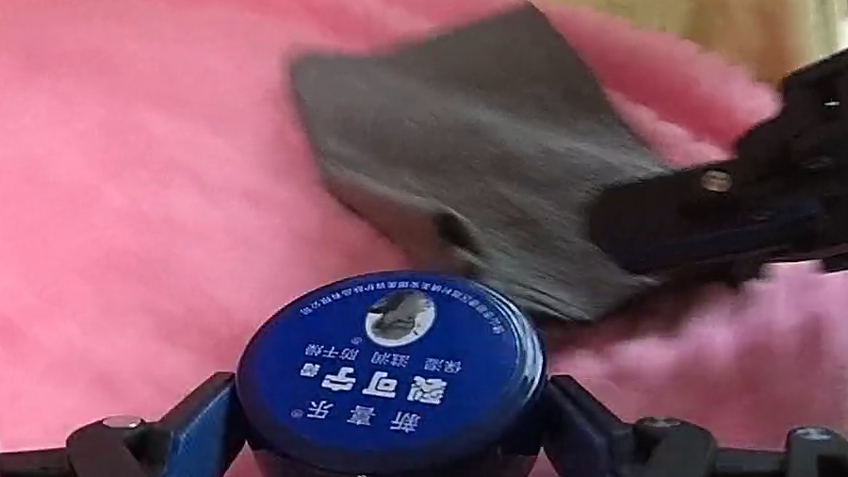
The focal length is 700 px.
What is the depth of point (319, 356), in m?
0.129
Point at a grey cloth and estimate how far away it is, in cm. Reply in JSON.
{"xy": [476, 143], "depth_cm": 24.5}
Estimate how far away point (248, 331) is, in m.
0.192
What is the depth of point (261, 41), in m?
0.344
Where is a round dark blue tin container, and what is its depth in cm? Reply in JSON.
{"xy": [386, 394], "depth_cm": 12.1}
